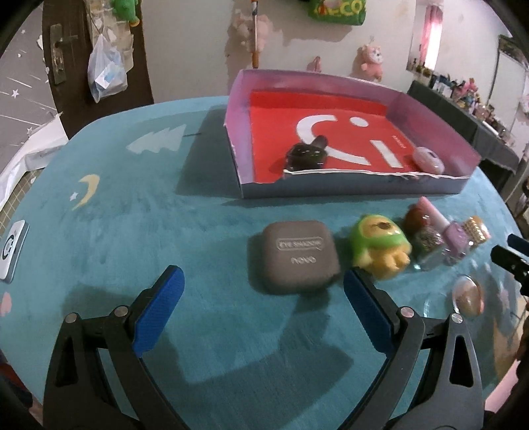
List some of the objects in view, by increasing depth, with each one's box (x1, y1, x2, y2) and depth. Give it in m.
yellow green toy figure: [350, 215, 412, 280]; 0.110 m
small glass bottle: [412, 226, 448, 271]; 0.116 m
black plastic object: [286, 135, 328, 171]; 0.174 m
pink computer mouse: [412, 147, 445, 175]; 0.196 m
pink cardboard box: [225, 70, 481, 198]; 0.255 m
pink plush toy: [361, 44, 383, 82]; 0.841 m

